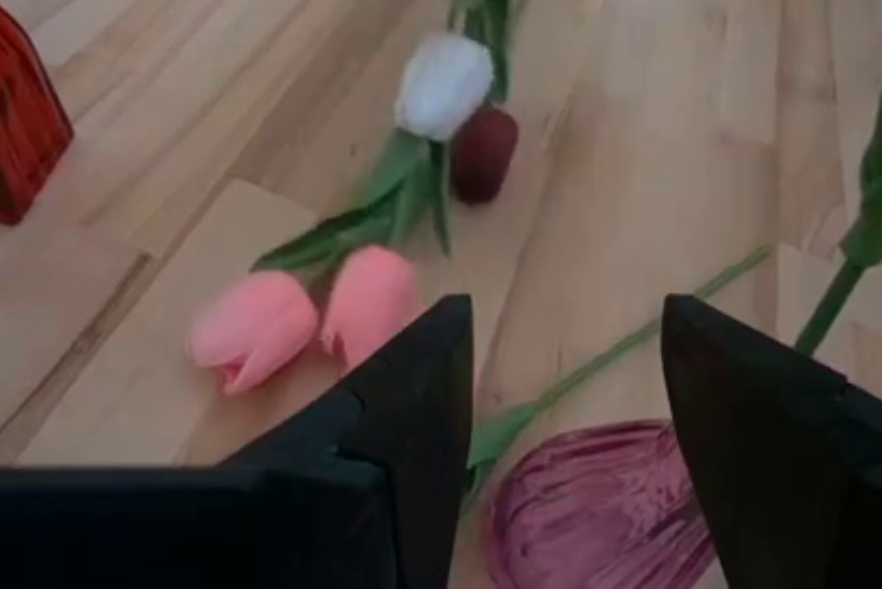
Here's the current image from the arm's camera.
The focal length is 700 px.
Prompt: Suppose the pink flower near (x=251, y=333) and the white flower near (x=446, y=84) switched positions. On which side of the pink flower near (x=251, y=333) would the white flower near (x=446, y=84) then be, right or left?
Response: left

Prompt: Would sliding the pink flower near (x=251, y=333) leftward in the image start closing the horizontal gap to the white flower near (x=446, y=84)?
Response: no

